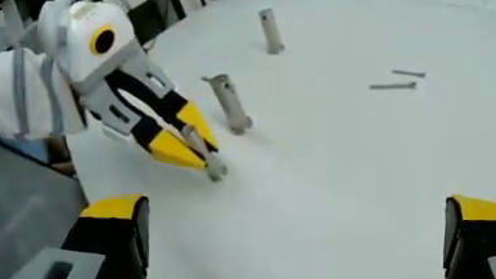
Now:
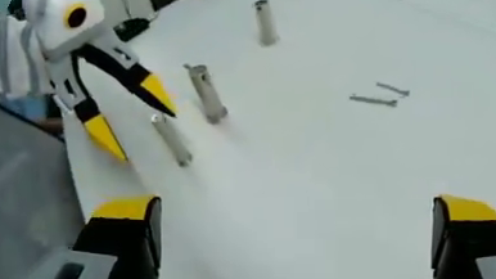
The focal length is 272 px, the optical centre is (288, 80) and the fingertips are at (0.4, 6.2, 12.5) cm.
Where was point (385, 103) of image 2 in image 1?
[405, 87]
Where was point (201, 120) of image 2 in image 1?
[226, 133]
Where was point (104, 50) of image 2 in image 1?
[136, 76]
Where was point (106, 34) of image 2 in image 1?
[136, 56]
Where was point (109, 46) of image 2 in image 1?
[141, 71]
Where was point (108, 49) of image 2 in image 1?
[140, 75]
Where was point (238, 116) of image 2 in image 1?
[262, 124]
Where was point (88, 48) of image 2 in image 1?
[118, 74]
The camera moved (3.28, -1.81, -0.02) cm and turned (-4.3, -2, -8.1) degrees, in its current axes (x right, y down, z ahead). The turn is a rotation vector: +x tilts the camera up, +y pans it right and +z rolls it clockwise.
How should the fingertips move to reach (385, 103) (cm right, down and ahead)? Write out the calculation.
Same point in image 1: (405, 87)
Lens distortion: too large to triangulate
Estimated depth ≈ 27.1 cm
Right of the camera ≈ 10.1 cm
Down from the camera ≈ 2.4 cm
Offset = (right, down, depth) - fingertips = (10.1, 2.4, 27.1) - (0.4, 6.2, 12.5) = (9.7, -3.8, 14.6) cm
Would closing now pinch that exact spot? no
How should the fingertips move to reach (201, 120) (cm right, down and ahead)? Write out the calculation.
Same point in image 1: (226, 133)
Lens distortion: too large to triangulate
Estimated depth ≈ 29.0 cm
Right of the camera ≈ -9.8 cm
Down from the camera ≈ 4.5 cm
Offset = (right, down, depth) - fingertips = (-9.8, 4.5, 29.0) - (0.4, 6.2, 12.5) = (-10.2, -1.7, 16.5) cm
Would closing now pinch that exact spot? no
